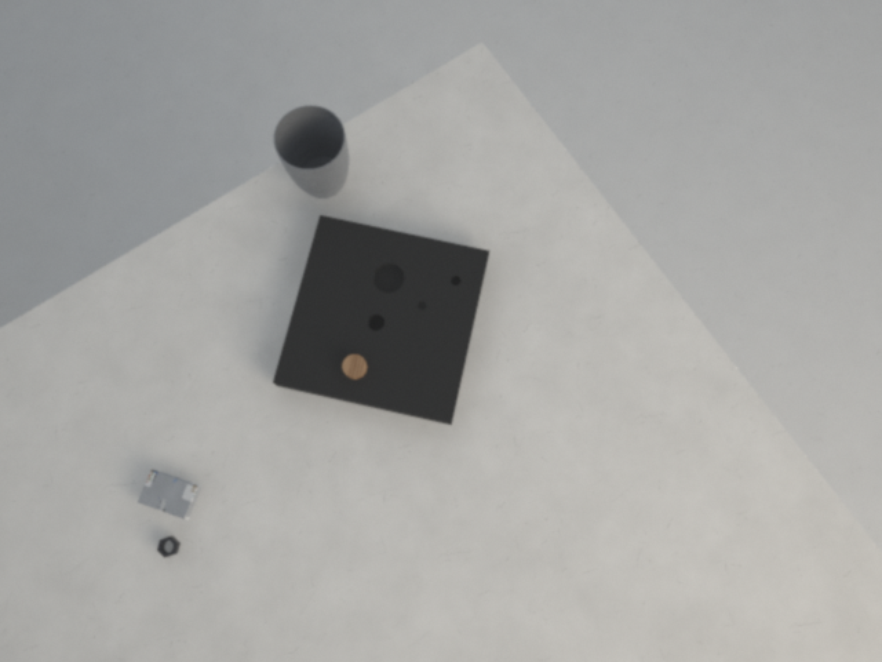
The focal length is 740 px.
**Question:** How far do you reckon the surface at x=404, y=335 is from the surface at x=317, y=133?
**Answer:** 25.7 cm

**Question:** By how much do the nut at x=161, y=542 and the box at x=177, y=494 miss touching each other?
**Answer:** 2.1 cm

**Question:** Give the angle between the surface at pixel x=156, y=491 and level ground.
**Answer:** 0°

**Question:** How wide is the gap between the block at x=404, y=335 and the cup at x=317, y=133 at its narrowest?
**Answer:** 2.3 cm

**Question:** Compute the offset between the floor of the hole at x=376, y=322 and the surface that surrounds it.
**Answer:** 1.3 cm

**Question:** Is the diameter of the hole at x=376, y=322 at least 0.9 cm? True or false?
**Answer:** true

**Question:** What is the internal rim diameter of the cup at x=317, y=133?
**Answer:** 7.4 cm

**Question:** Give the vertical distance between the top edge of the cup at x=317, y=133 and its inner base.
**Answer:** 9.5 cm

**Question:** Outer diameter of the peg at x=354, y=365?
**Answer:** 2.6 cm

